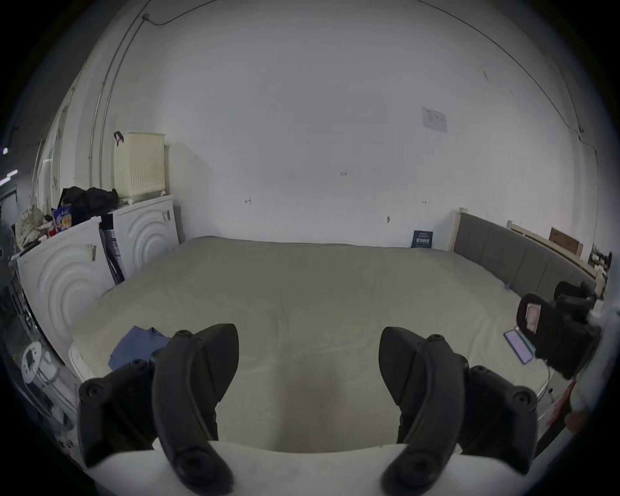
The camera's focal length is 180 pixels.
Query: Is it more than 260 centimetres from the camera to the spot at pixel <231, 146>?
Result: no
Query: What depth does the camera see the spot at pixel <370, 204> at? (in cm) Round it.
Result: 115 centimetres
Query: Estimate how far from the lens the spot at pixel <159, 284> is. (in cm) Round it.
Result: 61 centimetres
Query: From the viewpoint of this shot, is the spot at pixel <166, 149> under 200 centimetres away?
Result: yes
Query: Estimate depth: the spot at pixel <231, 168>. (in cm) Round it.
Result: 111 centimetres
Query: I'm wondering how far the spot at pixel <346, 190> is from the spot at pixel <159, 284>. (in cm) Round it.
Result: 116 centimetres
